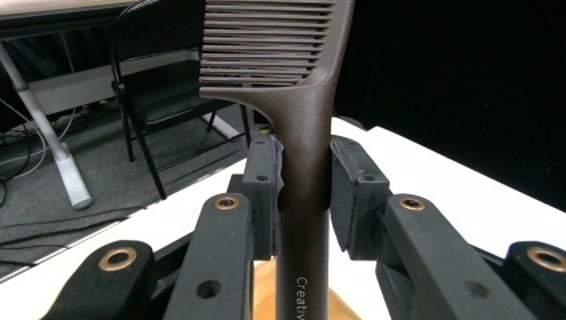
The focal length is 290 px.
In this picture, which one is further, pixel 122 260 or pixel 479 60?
pixel 479 60

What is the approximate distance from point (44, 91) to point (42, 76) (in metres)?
0.148

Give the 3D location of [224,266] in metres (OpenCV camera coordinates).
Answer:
(-0.011, 0.020, 0.054)

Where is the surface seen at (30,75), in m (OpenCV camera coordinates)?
(-1.106, -0.372, 1.256)

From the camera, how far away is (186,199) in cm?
39.2

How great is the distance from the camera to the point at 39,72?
1.280m

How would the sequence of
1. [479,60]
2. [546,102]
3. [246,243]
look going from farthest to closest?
1. [479,60]
2. [546,102]
3. [246,243]

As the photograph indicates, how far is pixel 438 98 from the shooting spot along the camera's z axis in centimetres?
96.7

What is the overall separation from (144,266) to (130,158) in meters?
1.481

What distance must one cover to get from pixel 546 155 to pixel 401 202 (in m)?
0.981

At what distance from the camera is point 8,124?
1.391 meters

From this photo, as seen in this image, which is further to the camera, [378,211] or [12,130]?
[12,130]

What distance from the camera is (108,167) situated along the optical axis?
1364 millimetres

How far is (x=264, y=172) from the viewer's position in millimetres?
82

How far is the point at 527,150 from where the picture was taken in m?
0.808

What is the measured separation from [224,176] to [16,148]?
1634mm

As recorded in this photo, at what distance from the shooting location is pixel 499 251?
1.029 feet

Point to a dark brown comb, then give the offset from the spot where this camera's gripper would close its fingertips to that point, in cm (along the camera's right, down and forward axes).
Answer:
(303,120), offset (-0.3, -1.5, -1.4)
